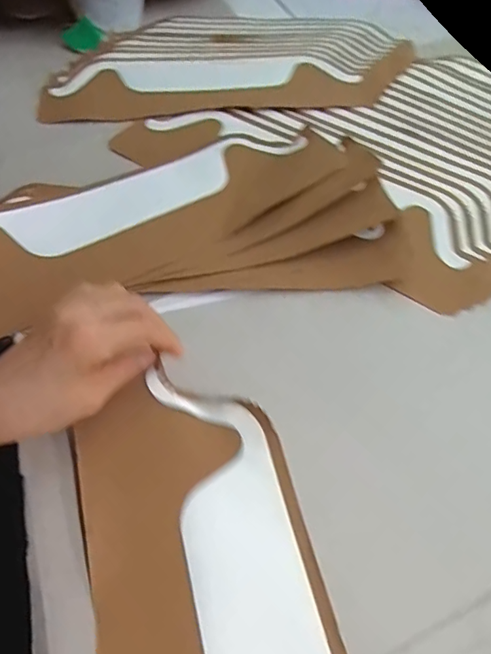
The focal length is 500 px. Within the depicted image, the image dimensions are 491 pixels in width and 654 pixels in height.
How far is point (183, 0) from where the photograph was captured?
2.701ft

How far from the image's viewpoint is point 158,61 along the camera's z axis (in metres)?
0.677

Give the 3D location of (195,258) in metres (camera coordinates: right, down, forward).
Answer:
(-0.045, -0.062, 0.453)

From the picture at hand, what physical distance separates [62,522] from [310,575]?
16.0 cm

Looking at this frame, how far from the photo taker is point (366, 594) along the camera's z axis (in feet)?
1.007

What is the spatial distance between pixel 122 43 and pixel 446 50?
46.1 cm

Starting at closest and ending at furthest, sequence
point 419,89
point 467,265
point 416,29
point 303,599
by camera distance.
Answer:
point 303,599
point 467,265
point 419,89
point 416,29

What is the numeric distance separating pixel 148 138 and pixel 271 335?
0.302m

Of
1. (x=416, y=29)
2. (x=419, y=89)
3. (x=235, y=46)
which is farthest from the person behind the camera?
(x=416, y=29)

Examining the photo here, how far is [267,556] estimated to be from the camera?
315 millimetres

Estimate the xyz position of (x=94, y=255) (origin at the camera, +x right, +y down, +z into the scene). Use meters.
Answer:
(-0.136, -0.064, 0.453)

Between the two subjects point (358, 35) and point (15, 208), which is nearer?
point (15, 208)

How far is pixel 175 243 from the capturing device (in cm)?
45.9

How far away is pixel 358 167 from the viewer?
49.7 centimetres

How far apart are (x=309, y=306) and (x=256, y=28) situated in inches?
20.89

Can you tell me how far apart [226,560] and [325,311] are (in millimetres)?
217

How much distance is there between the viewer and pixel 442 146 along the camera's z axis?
56.1 centimetres

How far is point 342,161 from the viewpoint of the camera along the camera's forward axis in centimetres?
50.2

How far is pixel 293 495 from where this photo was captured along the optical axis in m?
0.334

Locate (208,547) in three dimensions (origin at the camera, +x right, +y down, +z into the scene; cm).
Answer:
(-2.3, 13.8, 31.6)

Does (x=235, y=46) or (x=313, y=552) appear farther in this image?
(x=235, y=46)

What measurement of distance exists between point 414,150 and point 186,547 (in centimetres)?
45.7

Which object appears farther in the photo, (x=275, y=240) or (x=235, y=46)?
(x=235, y=46)
